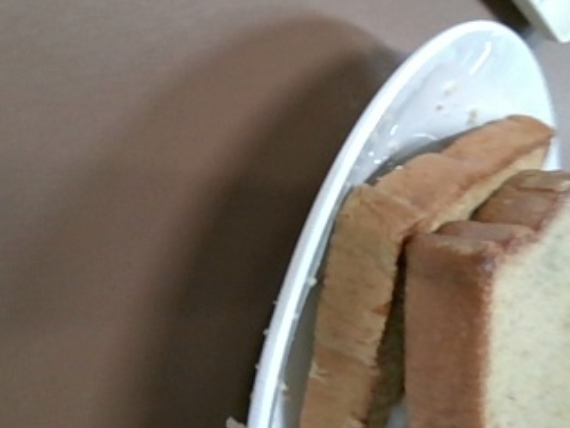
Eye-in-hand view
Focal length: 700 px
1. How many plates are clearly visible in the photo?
One plate.
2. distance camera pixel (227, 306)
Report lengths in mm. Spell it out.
One hundred sixty-seven millimetres
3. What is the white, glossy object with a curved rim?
It is a plate.
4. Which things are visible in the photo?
The photo shows slices of bread on a white plate, a brown surface, and part of a pale object in the top right corner.
